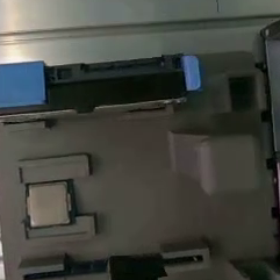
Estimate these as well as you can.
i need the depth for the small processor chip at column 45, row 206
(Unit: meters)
0.359 m

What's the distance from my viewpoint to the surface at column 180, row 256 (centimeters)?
36.1 cm

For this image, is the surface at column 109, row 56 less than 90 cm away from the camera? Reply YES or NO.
YES

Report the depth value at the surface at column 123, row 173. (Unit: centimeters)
37.3 cm

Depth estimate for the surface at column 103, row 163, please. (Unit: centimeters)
37.1 cm

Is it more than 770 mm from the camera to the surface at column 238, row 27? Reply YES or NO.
NO

